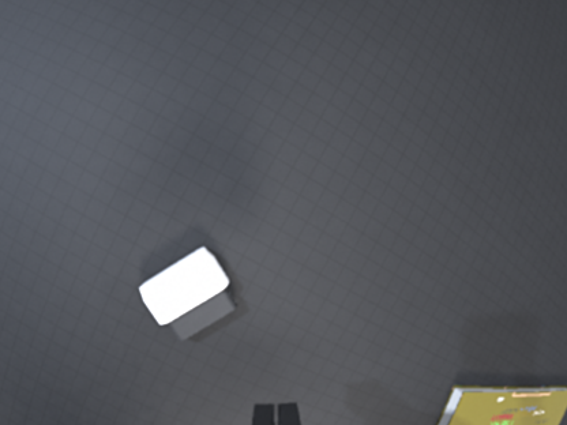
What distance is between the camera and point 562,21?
0.216 meters

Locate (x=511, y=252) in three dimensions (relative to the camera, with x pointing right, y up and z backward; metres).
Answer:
(0.150, -0.023, -0.206)

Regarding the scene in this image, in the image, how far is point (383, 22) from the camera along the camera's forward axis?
0.587ft

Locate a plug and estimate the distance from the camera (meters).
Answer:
(190, 294), 0.152 meters

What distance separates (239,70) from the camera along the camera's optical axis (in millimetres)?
164

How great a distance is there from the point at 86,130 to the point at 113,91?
0.071ft

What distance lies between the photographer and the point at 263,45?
0.543 ft

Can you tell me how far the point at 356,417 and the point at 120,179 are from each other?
0.182 meters

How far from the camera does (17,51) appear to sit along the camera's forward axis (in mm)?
138

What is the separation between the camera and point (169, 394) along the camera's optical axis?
0.163 m

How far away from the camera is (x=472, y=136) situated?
19.4 cm

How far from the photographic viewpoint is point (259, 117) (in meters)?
0.167

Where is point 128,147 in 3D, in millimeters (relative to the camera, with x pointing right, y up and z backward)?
(-70, 30, -154)
